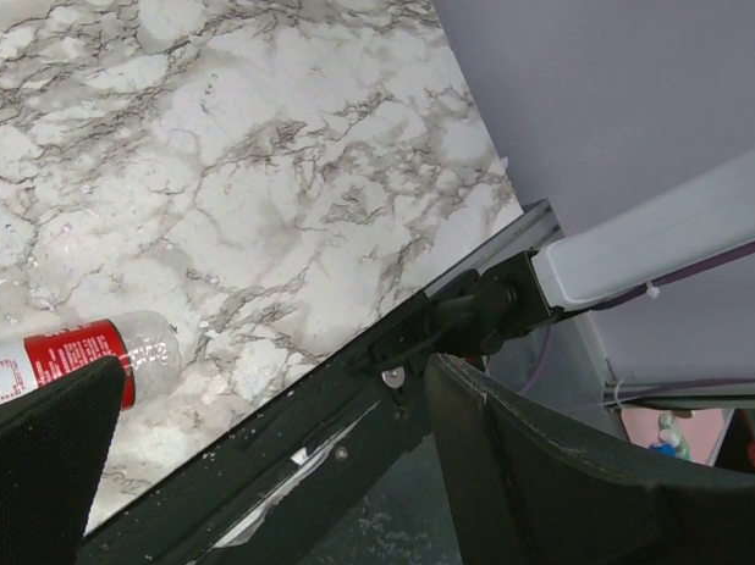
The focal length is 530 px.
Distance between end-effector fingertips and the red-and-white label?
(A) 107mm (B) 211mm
B
